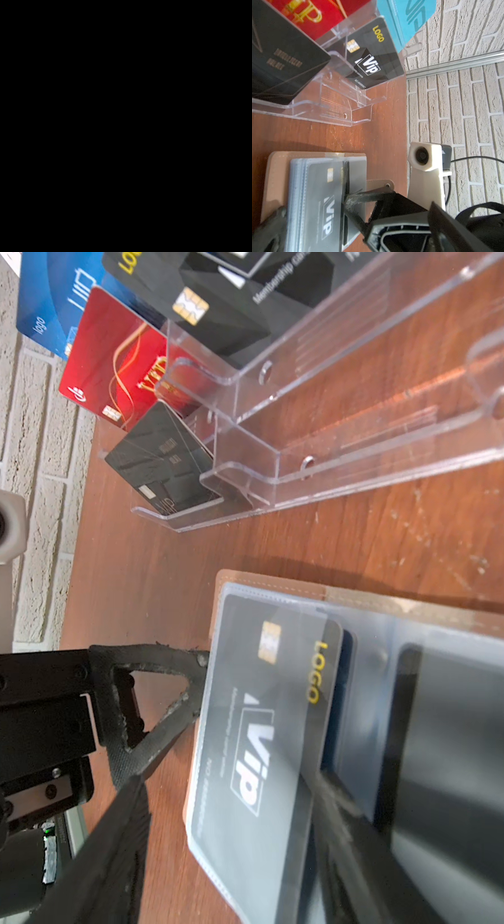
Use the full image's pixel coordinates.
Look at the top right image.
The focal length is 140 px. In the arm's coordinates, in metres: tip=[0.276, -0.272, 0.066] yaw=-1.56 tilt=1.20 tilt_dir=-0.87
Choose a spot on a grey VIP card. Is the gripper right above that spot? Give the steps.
Grey VIP card: at (326, 196)
Where the gripper would land: (312, 204)
Gap right in the picture ≈ 0.017 m
Gap up in the picture ≈ 0.001 m
Picture right, in the arm's axes = (cos(yaw), sin(yaw)) = (cos(-1.56), sin(-1.56)) = (0.011, -1.000)
Picture up, in the arm's axes = (-sin(yaw), cos(yaw)) = (1.000, 0.011)
Move = gap right · picture right + gap up · picture up = 0.017 · (0.011, -1.000) + 0.001 · (1.000, 0.011) = (0.001, -0.017) m
Target = tip + move = (0.276, -0.272) + (0.001, -0.017) = (0.277, -0.289) m
Length of the move = √(0.001² + (-0.017)²) = 0.017 m
Lined up (within 0.02 m)? 0.017 < 0.02, so yes
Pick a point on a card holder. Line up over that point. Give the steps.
Card holder: at (275, 173)
Where the gripper would land: (312, 204)
Gap right in the picture ≈ -0.026 m
Gap up in the picture ≈ 0.023 m
Picture right, in the arm's axes = (cos(yaw), sin(yaw)) = (cos(-1.56), sin(-1.56)) = (0.011, -1.000)
Picture up, in the arm's axes = (-sin(yaw), cos(yaw)) = (1.000, 0.011)
Move = gap right · picture right + gap up · picture up = -0.026 · (0.011, -1.000) + 0.023 · (1.000, 0.011) = (0.023, 0.026) m
Target = tip + move = (0.276, -0.272) + (0.023, 0.026) = (0.299, -0.246) m
Length of the move = √(0.023² + 0.026²) = 0.035 m
Lined up to begin with (within 0.02 m)? 0.035 ≥ 0.02, so no
